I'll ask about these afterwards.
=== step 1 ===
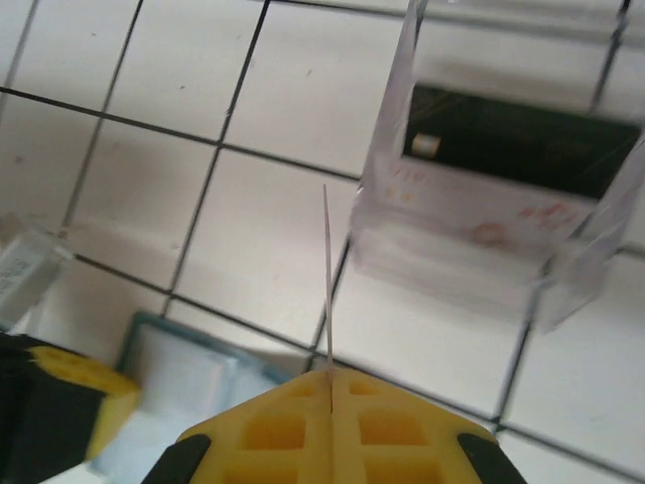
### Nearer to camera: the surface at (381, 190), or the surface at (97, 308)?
The surface at (381, 190).

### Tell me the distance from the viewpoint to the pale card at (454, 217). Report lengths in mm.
~208 millimetres.

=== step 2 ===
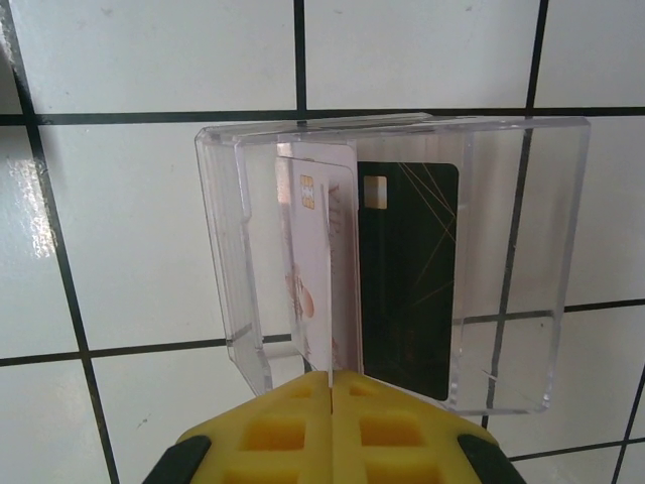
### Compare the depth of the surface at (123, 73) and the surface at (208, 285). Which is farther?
The surface at (208, 285).

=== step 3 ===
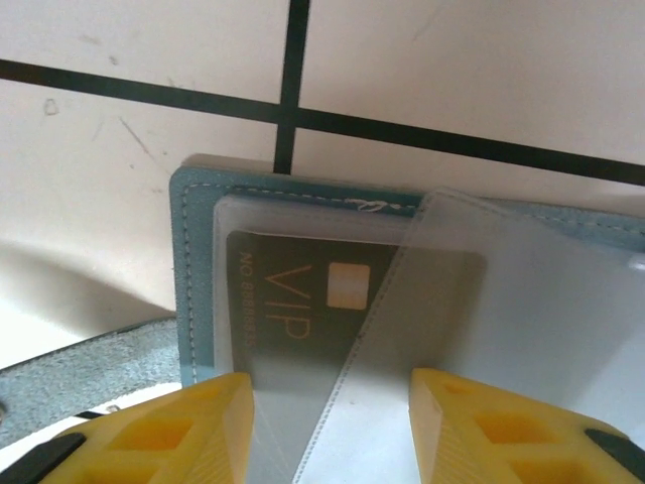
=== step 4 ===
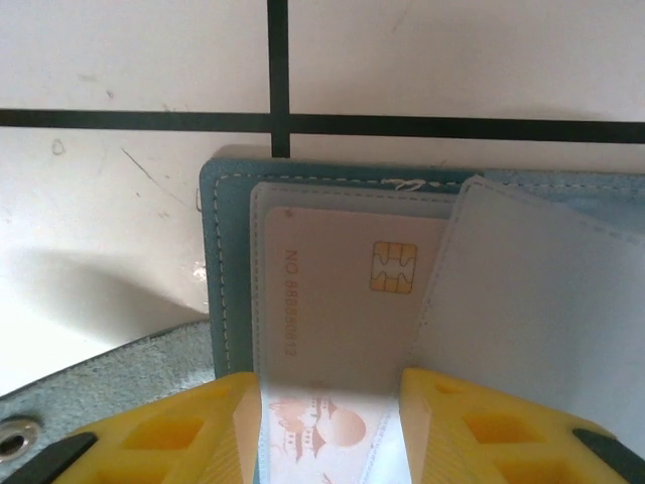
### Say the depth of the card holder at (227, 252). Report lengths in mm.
~91 millimetres.

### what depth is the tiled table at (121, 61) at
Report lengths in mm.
~81 millimetres.

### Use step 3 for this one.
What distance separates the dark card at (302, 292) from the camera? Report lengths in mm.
~90 millimetres.

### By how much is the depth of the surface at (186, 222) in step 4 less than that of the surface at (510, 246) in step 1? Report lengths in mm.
108 millimetres.

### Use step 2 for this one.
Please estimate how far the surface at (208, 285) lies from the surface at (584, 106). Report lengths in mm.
~185 millimetres.

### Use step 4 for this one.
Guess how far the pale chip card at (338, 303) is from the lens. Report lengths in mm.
~89 millimetres.

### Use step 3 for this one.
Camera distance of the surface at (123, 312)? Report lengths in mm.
~106 millimetres.

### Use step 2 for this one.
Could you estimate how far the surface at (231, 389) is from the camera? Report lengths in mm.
~193 millimetres.

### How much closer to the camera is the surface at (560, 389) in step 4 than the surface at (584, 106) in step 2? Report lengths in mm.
88 millimetres.

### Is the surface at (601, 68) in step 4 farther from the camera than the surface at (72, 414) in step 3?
No.

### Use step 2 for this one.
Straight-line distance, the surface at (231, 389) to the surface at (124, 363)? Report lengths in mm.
~50 millimetres.

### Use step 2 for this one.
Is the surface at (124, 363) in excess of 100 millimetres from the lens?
Yes.

